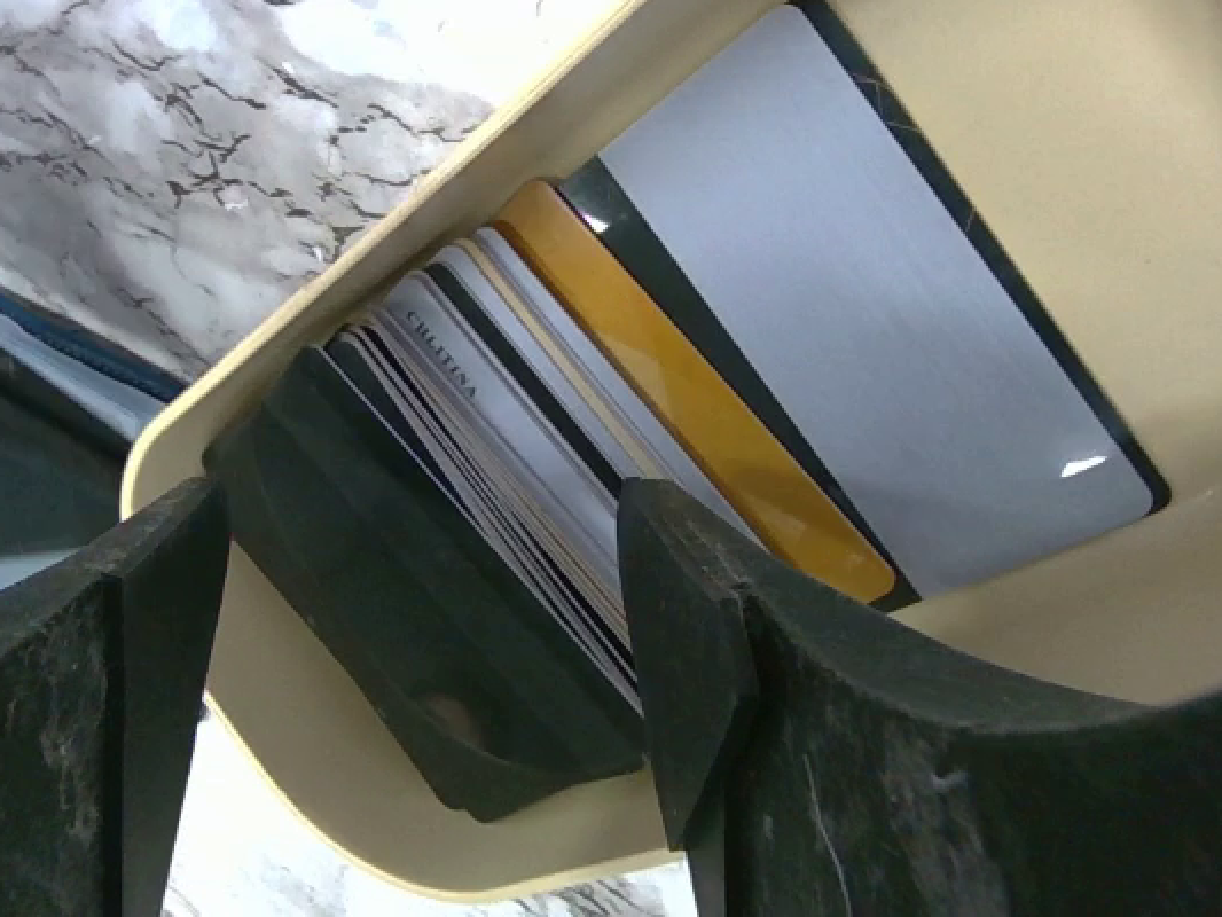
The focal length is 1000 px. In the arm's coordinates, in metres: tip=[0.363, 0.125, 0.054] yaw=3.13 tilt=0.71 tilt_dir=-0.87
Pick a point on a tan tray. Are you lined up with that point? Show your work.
Tan tray: at (1161, 113)
Spot straight below the gripper: (480, 450)
Error right in the image ≈ 0.085 m
Error up in the image ≈ 0.057 m
Image right, in the arm's axes = (cos(yaw), sin(yaw)) = (cos(3.13), sin(3.13)) = (-1.000, 0.012)
Image up, in the arm's axes = (-sin(yaw), cos(yaw)) = (-0.012, -1.000)
Move = error right × image right + error up × image up = 0.085 × (-1.000, 0.012) + 0.057 × (-0.012, -1.000) = (-0.086, -0.056) m
Goal = tip + move = (0.363, 0.125) + (-0.086, -0.056) = (0.277, 0.069) m
Length of the move = √((-0.086)² + (-0.056)²) = 0.103 m
Lined up (within 0.02 m)? 0.103 ≥ 0.02, so no
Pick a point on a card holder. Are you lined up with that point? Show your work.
Card holder: at (514, 727)
Spot straight below the gripper: (480, 450)
Error right in the image ≈ 0.009 m
Error up in the image ≈ -0.051 m
Image right, in the arm's axes = (cos(yaw), sin(yaw)) = (cos(3.13), sin(3.13)) = (-1.000, 0.012)
Image up, in the arm's axes = (-sin(yaw), cos(yaw)) = (-0.012, -1.000)
Move = error right × image right + error up × image up = 0.009 × (-1.000, 0.012) + (-0.051) × (-0.012, -1.000) = (-0.008, 0.051) m
Goal = tip + move = (0.363, 0.125) + (-0.008, 0.051) = (0.355, 0.176) m
Length of the move = √((-0.008)² + 0.051²) = 0.052 m
Lined up (within 0.02 m)? 0.052 ≥ 0.02, so no
